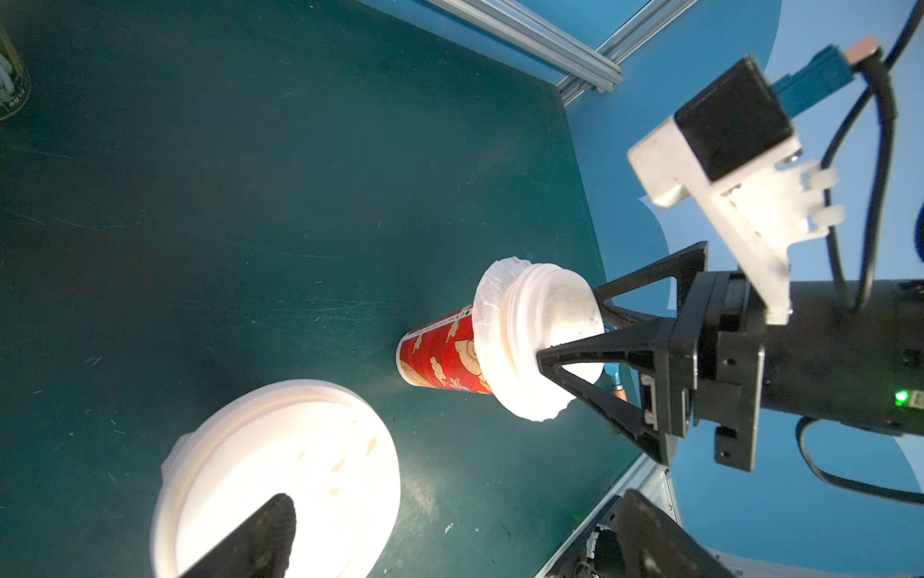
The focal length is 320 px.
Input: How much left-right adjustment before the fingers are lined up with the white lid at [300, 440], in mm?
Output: 61 mm to the left, more or less.
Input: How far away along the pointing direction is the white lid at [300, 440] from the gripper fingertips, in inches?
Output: Approximately 1.2 in.
